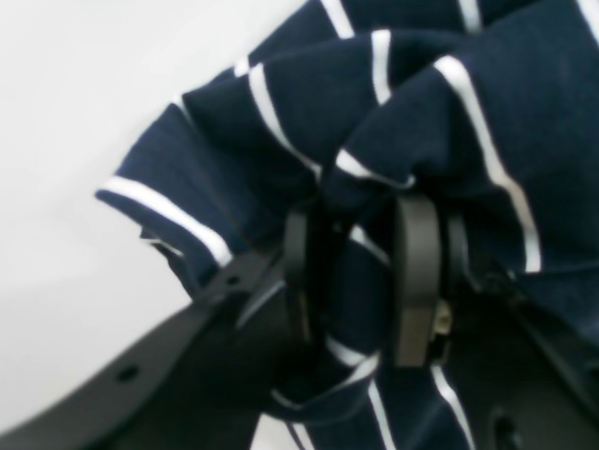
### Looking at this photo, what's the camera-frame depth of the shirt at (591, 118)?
~7.9 cm.

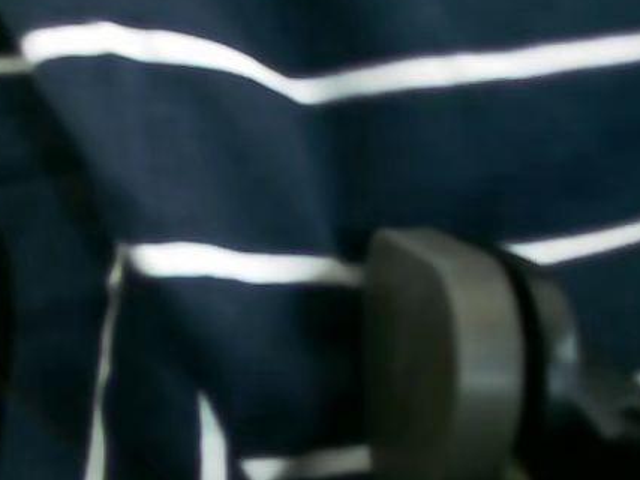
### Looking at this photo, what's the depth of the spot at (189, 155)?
~9.7 cm.

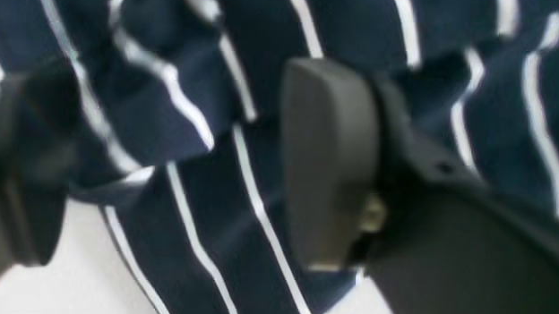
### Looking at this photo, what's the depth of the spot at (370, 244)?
~9.8 cm.

